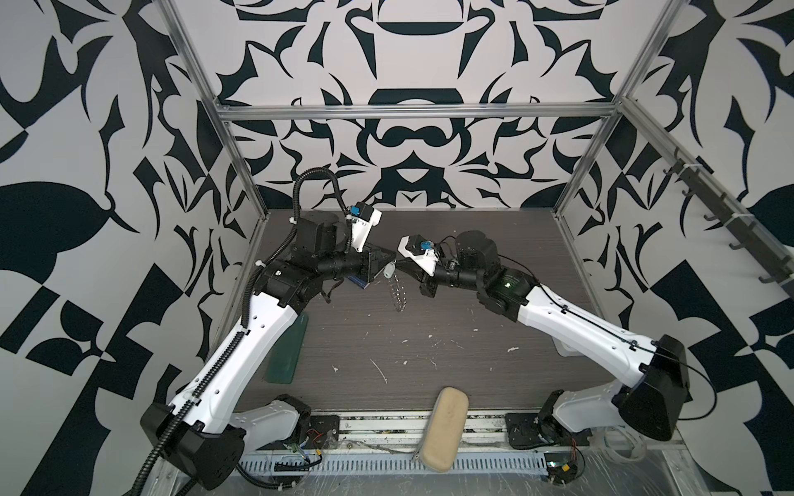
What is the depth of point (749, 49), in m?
0.605
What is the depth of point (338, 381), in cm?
83.9
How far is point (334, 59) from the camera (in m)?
0.848
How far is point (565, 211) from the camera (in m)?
1.248
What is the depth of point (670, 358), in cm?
42.1
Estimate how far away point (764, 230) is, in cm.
57.2
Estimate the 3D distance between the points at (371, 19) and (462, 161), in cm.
52.1
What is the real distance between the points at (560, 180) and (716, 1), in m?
0.580
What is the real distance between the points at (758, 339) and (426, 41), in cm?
95.5
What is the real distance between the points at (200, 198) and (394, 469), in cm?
87.1
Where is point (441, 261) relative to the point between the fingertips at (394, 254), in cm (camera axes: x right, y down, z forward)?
9.3, 1.2, -5.4
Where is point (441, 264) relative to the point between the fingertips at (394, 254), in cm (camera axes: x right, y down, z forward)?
9.3, 1.7, -6.0
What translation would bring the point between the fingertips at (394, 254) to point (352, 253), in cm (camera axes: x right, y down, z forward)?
-7.8, -0.7, -8.9
